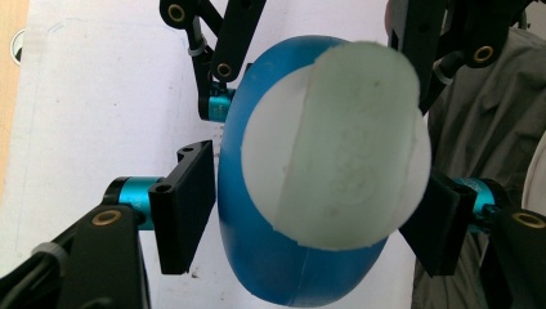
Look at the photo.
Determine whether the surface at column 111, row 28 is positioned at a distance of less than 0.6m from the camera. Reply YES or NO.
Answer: YES
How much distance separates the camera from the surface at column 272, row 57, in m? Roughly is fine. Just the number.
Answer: 0.07
